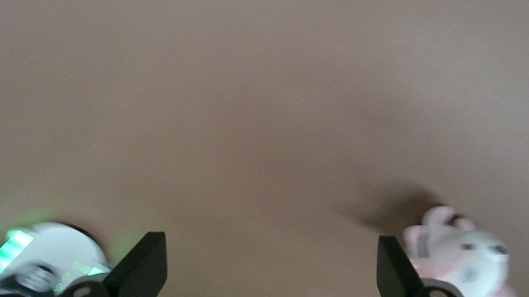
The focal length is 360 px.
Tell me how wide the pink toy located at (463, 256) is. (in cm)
~10.2 centimeters
